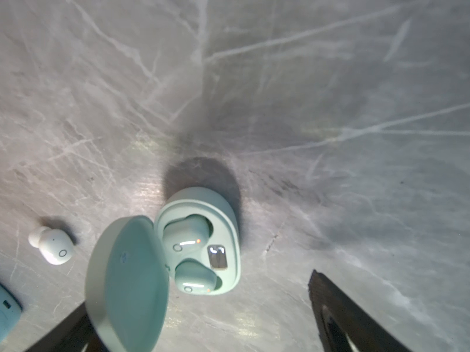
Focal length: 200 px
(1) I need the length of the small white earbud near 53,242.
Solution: 2.7 centimeters
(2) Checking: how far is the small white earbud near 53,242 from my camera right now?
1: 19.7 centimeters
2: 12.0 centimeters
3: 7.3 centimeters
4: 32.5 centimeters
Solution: 2
